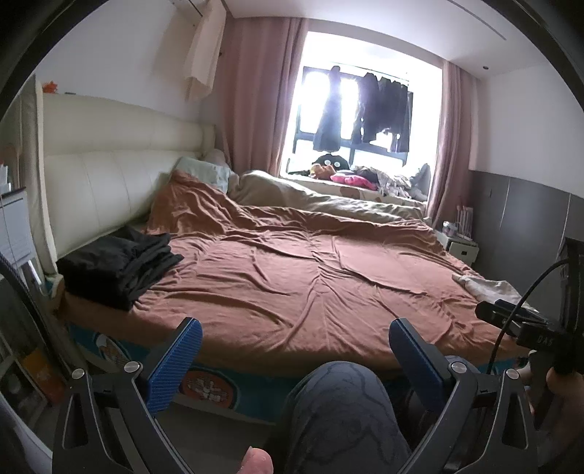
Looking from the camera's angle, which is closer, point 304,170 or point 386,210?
point 386,210

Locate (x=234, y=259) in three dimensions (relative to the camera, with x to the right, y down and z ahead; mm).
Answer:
(-199, 22, 759)

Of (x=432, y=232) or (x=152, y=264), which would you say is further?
(x=432, y=232)

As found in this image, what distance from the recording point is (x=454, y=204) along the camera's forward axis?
5.624 feet

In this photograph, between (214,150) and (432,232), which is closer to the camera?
(432,232)

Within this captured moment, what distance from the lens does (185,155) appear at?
1.386m

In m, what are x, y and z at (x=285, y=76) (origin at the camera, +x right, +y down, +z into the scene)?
(-0.061, -1.508, 1.476)

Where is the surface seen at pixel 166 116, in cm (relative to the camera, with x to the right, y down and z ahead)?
(-81.3, -88.3, 108.1)

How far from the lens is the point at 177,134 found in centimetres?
124.6

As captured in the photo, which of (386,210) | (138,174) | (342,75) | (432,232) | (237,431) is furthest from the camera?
(342,75)

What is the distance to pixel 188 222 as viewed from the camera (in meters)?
0.958

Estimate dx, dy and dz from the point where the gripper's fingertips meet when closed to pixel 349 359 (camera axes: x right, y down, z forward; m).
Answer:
(0.111, 0.172, 0.261)

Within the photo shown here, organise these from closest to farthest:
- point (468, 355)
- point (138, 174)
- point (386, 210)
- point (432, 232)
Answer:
point (468, 355) < point (138, 174) < point (432, 232) < point (386, 210)

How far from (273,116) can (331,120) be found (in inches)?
27.25

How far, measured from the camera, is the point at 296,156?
2.340 metres

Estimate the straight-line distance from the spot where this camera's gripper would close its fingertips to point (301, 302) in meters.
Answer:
0.437

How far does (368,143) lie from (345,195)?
0.787m

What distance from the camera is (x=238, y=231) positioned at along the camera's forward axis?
1002 millimetres

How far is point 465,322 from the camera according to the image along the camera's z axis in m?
0.457

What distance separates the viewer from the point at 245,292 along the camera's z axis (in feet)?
1.869

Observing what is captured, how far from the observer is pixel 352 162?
7.843 feet

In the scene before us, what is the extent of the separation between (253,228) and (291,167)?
61.31 inches

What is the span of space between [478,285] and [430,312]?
383mm

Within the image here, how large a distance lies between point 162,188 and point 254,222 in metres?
0.584

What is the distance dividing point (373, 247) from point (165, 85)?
1663 millimetres

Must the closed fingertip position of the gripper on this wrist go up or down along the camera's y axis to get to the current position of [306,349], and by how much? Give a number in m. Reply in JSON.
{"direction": "down", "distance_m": 0.151}

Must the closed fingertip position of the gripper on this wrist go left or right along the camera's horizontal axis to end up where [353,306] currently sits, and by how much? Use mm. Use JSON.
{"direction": "right", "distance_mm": 160}
